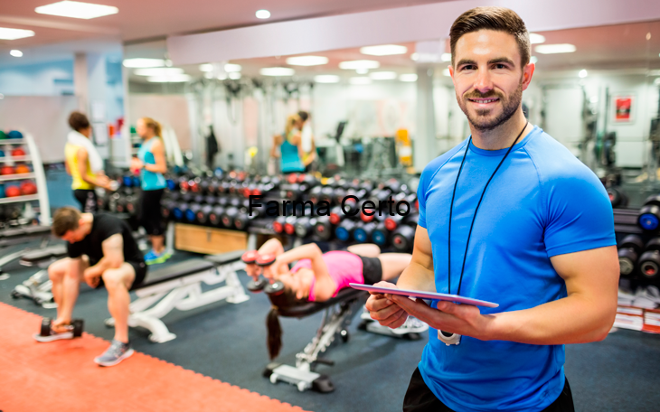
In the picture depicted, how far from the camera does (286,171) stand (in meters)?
5.38

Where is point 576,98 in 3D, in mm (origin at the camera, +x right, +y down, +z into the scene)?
(2512, -1102, 4953)

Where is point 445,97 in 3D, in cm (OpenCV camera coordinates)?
(131, -124, 552)

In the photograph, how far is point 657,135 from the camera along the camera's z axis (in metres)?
3.88

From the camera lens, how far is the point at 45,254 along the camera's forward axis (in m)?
4.10

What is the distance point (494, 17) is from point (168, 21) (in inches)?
189

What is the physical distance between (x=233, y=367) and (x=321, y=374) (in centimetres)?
53

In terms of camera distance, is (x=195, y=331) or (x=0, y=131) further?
(x=0, y=131)

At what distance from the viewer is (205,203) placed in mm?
5293

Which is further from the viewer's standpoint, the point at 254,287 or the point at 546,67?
the point at 546,67

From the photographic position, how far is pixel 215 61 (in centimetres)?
545

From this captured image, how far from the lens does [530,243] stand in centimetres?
83

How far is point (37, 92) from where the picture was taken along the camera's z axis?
262 inches

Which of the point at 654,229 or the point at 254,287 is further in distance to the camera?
the point at 654,229

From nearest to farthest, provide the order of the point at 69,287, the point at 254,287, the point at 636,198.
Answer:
the point at 254,287 < the point at 69,287 < the point at 636,198

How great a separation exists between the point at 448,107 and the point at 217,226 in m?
2.89

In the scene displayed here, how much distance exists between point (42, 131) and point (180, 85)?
203 cm

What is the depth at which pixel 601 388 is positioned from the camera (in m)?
2.44

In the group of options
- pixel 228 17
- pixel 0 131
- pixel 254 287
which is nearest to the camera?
pixel 254 287

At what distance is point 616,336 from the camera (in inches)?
120

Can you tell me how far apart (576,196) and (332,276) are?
6.66 ft

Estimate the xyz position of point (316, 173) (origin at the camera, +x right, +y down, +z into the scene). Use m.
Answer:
(-0.17, -0.43, 6.31)

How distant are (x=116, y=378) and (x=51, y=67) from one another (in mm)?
5862
